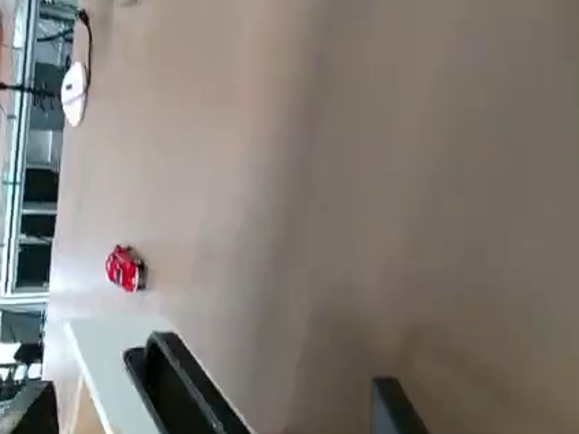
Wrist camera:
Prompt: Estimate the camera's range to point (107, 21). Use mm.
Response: ~990 millimetres

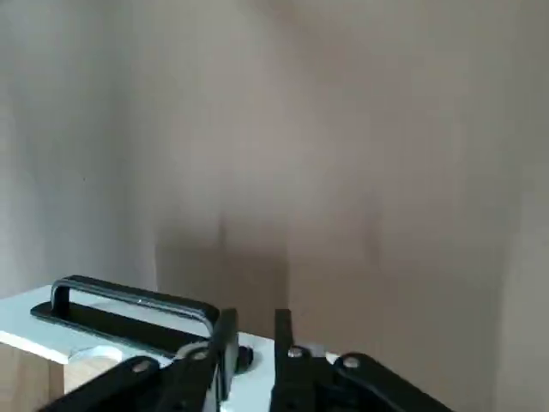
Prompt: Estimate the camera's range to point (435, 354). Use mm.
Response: ~310 millimetres

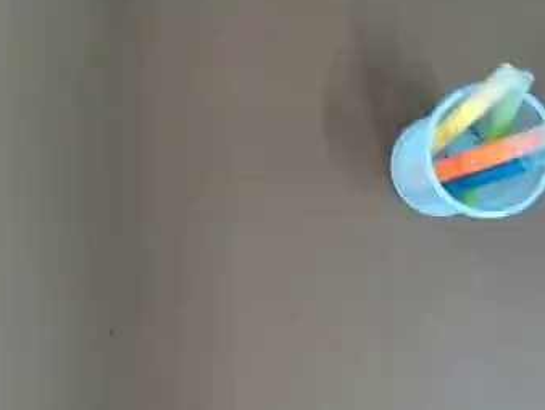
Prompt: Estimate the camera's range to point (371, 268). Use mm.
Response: ~524 millimetres

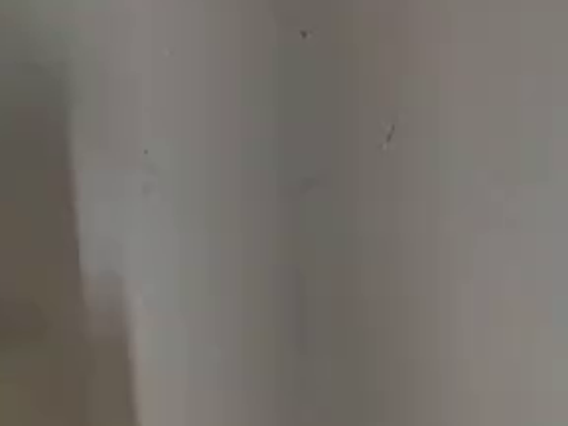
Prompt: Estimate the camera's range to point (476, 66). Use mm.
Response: ~556 millimetres

